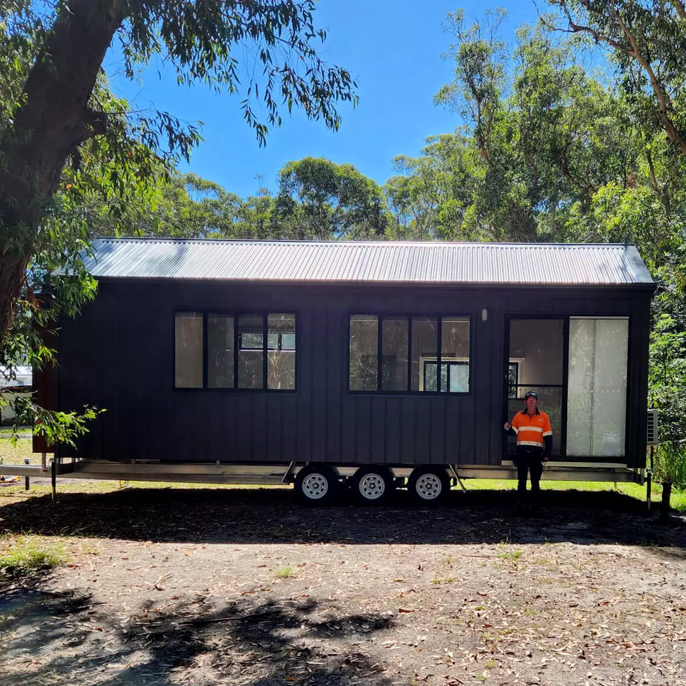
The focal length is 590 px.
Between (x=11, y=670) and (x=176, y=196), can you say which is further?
(x=176, y=196)

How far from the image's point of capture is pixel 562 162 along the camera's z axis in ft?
69.9

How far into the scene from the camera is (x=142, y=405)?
794 centimetres

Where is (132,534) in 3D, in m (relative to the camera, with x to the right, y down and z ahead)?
(-2.32, 2.12, 6.48)

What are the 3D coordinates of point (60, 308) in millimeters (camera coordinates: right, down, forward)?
(-3027, -364, 6289)

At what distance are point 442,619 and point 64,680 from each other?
96.2 inches

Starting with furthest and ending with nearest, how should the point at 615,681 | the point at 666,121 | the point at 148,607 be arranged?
the point at 666,121 → the point at 148,607 → the point at 615,681

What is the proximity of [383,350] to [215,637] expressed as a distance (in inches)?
181

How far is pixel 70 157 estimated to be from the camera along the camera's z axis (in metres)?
5.28

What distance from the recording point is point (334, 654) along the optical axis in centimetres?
369

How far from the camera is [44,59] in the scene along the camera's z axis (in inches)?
173

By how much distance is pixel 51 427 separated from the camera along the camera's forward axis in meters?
5.25

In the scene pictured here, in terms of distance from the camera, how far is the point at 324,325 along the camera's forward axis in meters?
7.88

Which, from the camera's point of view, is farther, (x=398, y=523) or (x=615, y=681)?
(x=398, y=523)

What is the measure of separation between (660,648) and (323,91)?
17.6ft

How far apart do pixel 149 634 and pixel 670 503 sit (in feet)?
23.0

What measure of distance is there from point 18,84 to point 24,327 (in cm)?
216

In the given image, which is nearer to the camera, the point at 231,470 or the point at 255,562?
the point at 255,562

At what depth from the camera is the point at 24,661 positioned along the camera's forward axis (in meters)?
3.59

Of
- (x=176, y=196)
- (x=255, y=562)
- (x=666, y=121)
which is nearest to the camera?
(x=255, y=562)

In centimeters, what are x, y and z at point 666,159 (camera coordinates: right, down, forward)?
(848, -481, 1541)

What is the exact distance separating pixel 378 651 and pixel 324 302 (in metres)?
4.90

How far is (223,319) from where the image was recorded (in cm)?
802
